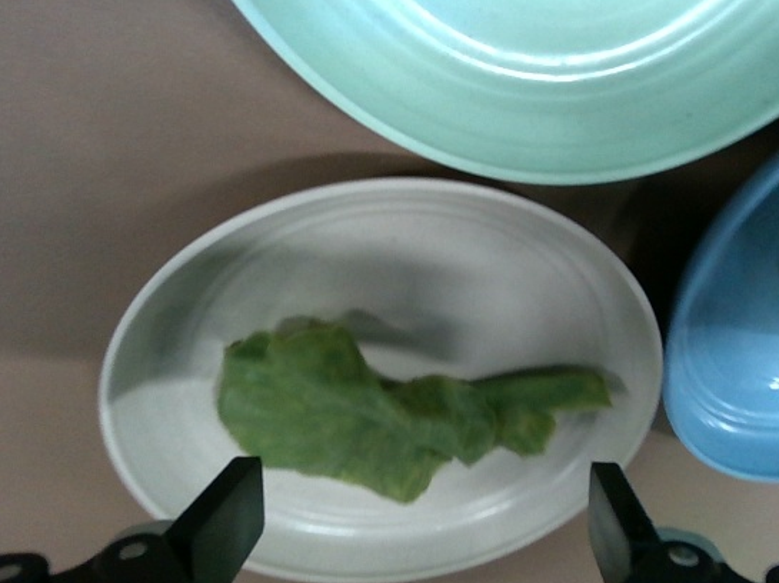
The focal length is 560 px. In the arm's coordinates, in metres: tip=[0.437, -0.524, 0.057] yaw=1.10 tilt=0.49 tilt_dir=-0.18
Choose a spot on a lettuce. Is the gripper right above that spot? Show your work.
Lettuce: at (373, 417)
Where the gripper would land: (410, 362)
Offset right in the image ≈ -0.016 m
Offset up in the image ≈ -0.011 m
Image right, in the arm's axes = (cos(yaw), sin(yaw)) = (cos(1.10), sin(1.10)) = (0.454, 0.891)
Image up, in the arm's axes = (-sin(yaw), cos(yaw)) = (-0.891, 0.454)
Move = offset right * image right + offset up * image up = -0.016 * (0.454, 0.891) + (-0.011) * (-0.891, 0.454) = (0.003, -0.019) m
New position = tip + move = (0.437, -0.524) + (0.003, -0.019) = (0.440, -0.543) m
Distance to move = sqrt(0.003^2 + (-0.019)^2) = 0.019 m
Lined up (within 0.02 m)? 0.019 < 0.02, so yes
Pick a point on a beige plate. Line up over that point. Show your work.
Beige plate: at (173, 345)
Where the gripper would land: (410, 362)
Offset right in the image ≈ -0.078 m
Offset up in the image ≈ 0.025 m
Image right, in the arm's axes = (cos(yaw), sin(yaw)) = (cos(1.10), sin(1.10)) = (0.454, 0.891)
Image up, in the arm's axes = (-sin(yaw), cos(yaw)) = (-0.891, 0.454)
Move = offset right * image right + offset up * image up = -0.078 * (0.454, 0.891) + 0.025 * (-0.891, 0.454) = (-0.058, -0.058) m
New position = tip + move = (0.437, -0.524) + (-0.058, -0.058) = (0.379, -0.582) m
Distance to move = sqrt((-0.058)^2 + (-0.058)^2) = 0.082 m
Lined up to begin with (within 0.02 m)? 0.082 >= 0.02, so no
